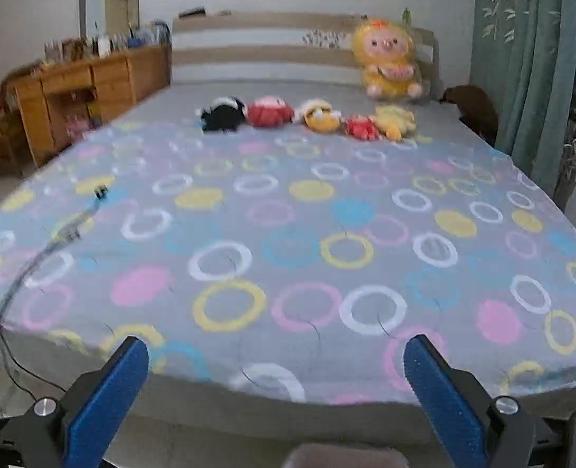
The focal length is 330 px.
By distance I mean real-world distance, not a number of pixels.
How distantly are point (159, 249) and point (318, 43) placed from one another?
6.055 feet

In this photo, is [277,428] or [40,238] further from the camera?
[40,238]

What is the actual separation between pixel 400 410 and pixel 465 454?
363 millimetres

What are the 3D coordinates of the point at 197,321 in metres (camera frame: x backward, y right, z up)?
(-0.441, -0.129, -0.125)

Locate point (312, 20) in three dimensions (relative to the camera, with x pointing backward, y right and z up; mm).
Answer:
(-1762, 172, 1378)

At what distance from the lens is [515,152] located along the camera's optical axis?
126.0cm

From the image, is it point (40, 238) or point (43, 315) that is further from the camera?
point (40, 238)

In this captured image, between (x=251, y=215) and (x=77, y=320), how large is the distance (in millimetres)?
401

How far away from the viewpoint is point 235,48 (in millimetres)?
1900

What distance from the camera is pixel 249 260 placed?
55.8cm

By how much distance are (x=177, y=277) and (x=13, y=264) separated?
40.0cm

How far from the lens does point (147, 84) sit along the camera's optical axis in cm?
182.9

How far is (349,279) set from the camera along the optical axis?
1.729 feet

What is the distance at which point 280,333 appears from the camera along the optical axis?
430mm

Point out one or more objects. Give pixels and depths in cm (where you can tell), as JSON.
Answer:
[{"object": "black cable", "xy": [30, 263]}, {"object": "bed", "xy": [279, 230], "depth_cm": 63.3}]

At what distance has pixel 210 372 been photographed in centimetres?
38.6

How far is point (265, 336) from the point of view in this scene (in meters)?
0.42

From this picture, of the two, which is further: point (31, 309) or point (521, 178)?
point (521, 178)
